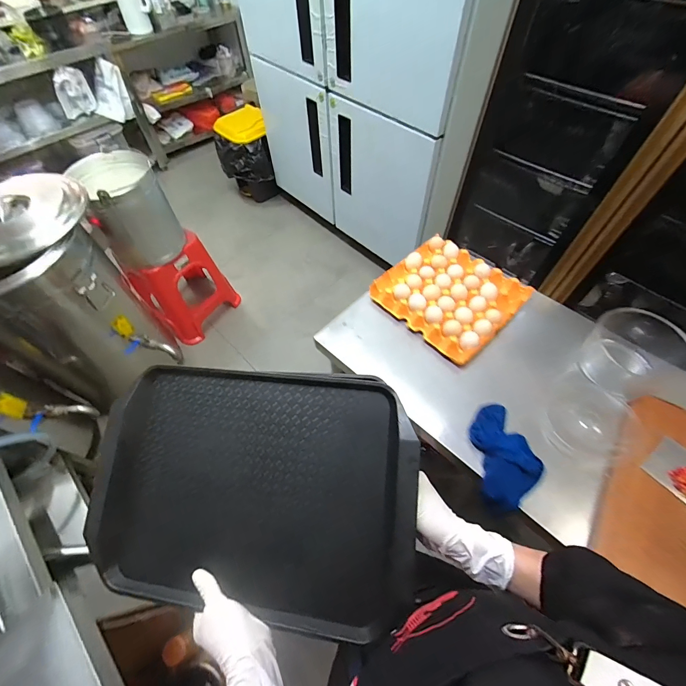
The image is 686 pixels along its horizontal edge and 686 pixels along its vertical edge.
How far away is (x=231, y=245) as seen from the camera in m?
2.12

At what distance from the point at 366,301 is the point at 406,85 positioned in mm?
846

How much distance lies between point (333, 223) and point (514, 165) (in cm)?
100.7

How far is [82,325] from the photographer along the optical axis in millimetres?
1117

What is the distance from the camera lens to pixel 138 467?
46.3 centimetres

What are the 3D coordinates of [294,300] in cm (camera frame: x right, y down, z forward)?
(-26.6, -23.6, 181.6)

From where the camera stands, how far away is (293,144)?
1773 millimetres

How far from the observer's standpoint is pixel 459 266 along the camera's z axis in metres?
0.83

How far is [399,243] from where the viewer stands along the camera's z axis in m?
1.67

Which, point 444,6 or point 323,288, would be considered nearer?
point 444,6

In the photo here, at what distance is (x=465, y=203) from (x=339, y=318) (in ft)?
3.45

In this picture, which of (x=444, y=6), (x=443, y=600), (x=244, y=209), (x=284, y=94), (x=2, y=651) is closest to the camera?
(x=443, y=600)

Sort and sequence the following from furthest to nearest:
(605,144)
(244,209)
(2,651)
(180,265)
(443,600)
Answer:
(244,209)
(180,265)
(605,144)
(2,651)
(443,600)

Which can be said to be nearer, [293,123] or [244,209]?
[293,123]

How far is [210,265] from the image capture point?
162.5 centimetres

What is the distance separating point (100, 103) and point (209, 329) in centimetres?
164.7

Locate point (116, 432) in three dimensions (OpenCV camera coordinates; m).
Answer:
(-0.315, 0.125, 0.458)

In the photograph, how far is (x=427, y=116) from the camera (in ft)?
3.72

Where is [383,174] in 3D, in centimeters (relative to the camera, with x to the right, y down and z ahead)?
(18.3, -75.4, 147.3)

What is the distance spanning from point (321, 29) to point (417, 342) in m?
1.28

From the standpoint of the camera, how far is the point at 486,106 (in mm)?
1175

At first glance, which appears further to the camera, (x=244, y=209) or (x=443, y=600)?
(x=244, y=209)

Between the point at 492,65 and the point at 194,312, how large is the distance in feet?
5.09
